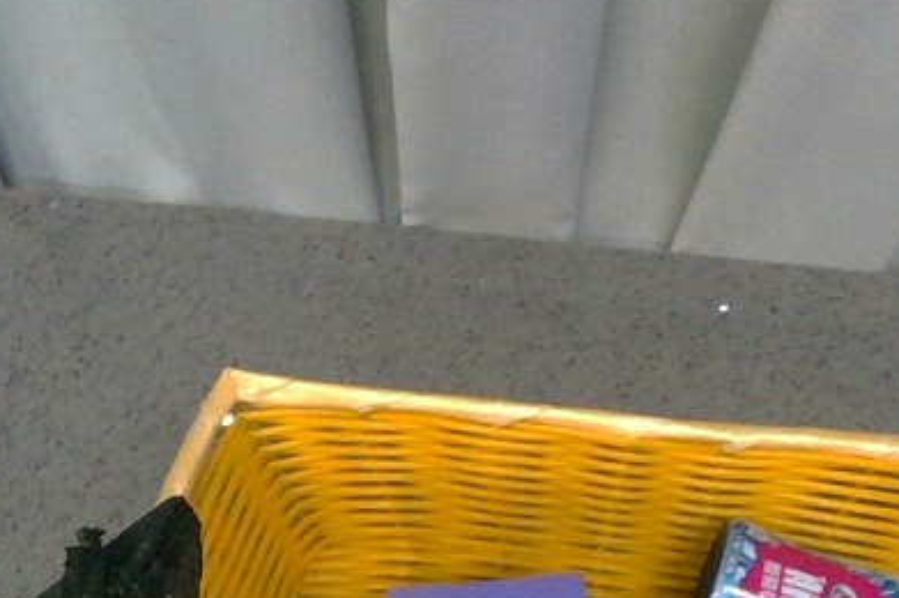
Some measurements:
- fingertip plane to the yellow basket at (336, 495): 18.2 centimeters
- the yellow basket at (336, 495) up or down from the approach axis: down
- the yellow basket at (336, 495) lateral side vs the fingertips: left
